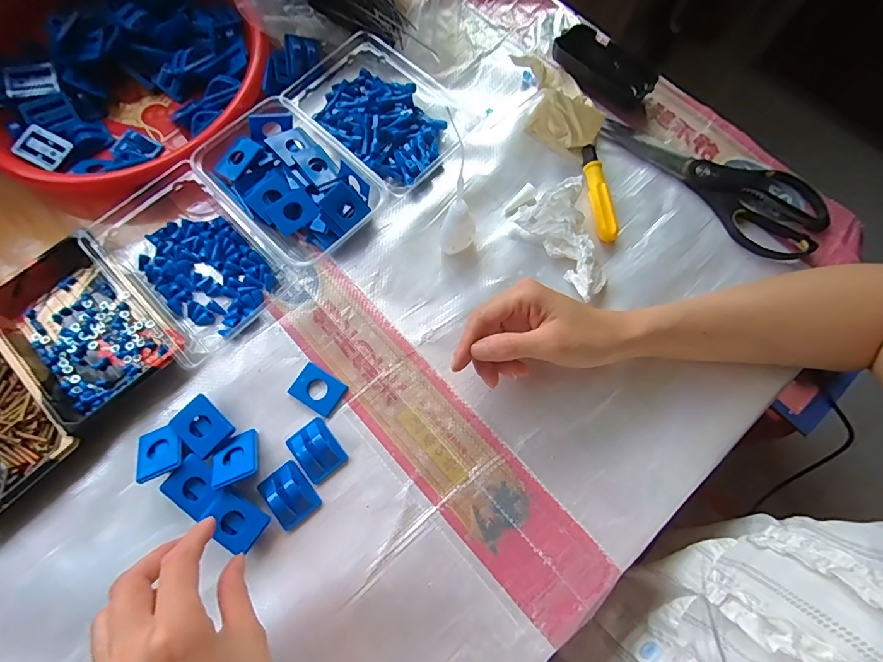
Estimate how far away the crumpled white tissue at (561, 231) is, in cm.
38.3
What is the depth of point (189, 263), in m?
0.378
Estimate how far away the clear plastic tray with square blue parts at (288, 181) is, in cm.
40.8
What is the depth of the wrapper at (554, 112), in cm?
42.3
